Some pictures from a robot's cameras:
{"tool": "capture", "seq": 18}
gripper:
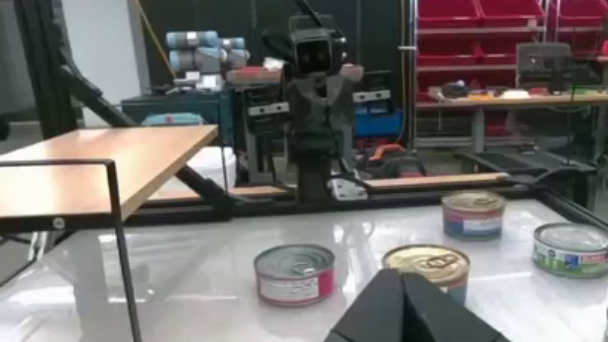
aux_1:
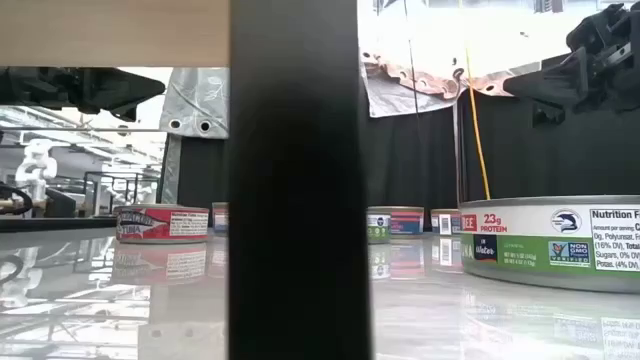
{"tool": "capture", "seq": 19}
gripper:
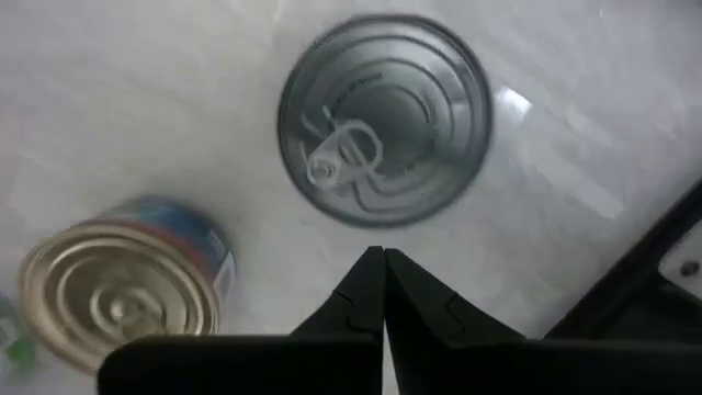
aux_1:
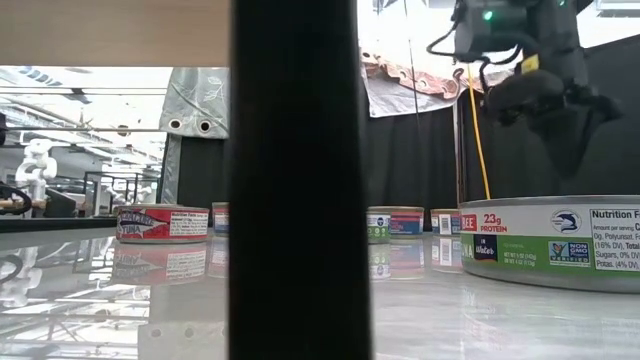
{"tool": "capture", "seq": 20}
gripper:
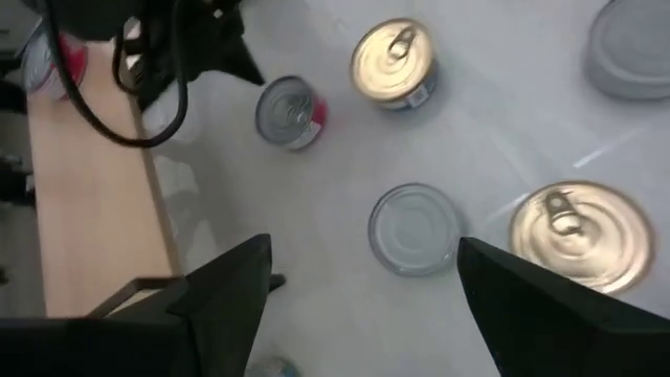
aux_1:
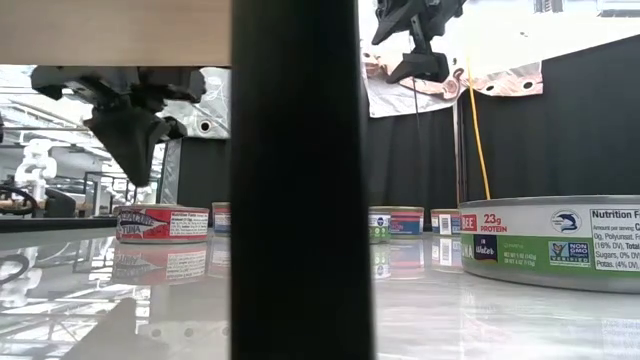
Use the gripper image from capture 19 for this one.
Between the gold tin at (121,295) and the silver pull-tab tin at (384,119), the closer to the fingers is the silver pull-tab tin.
